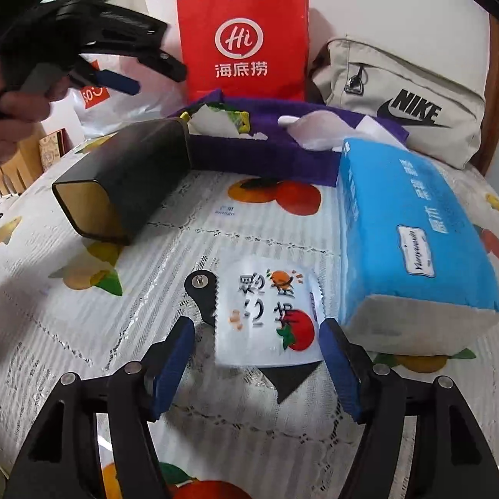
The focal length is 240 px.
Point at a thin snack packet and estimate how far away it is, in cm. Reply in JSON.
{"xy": [270, 312], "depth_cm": 12.3}
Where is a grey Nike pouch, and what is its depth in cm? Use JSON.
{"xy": [368, 80], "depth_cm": 26.9}
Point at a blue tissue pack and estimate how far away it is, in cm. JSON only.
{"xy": [421, 291], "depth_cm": 7.3}
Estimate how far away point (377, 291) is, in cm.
7.7
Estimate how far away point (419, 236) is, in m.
0.088
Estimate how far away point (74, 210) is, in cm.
15.1
